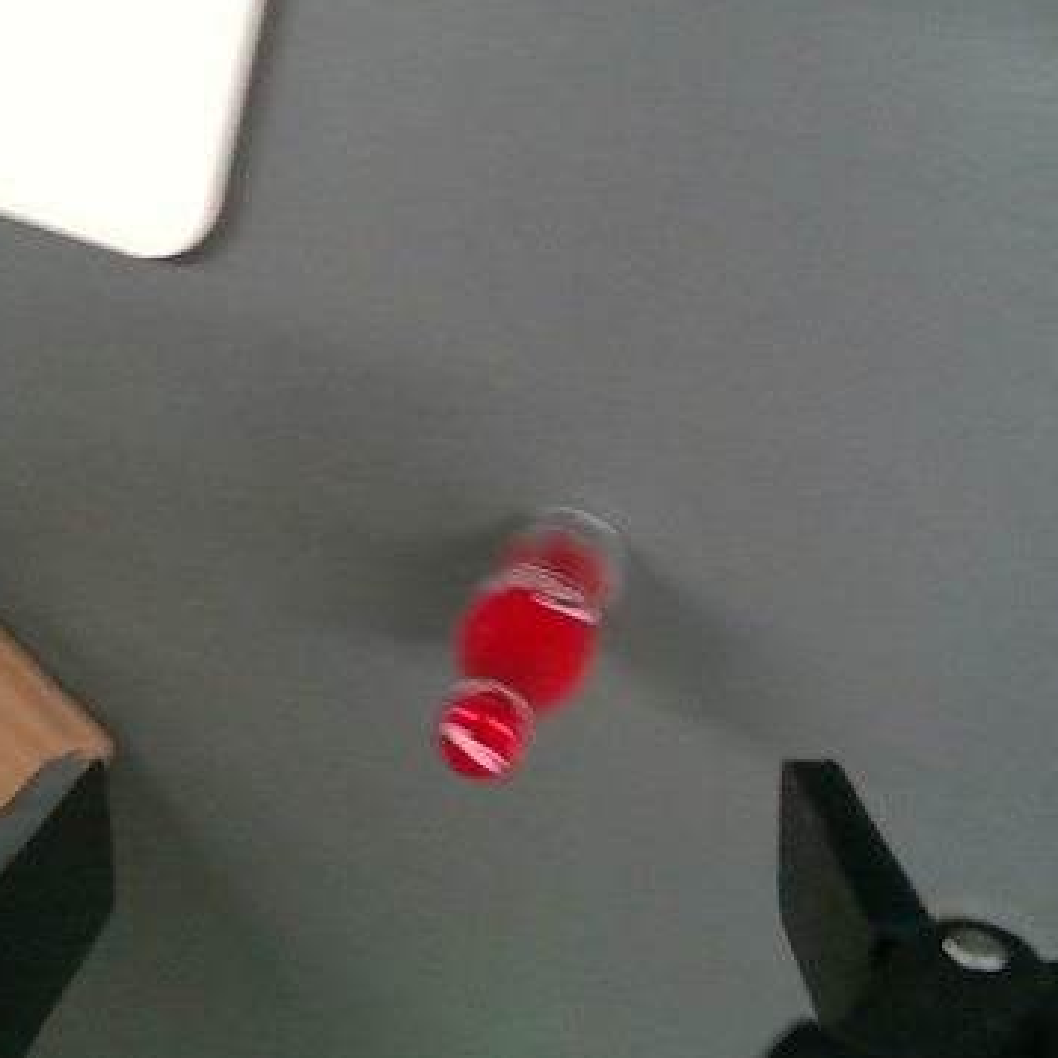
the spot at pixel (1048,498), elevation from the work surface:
0 inches
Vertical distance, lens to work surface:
21 inches
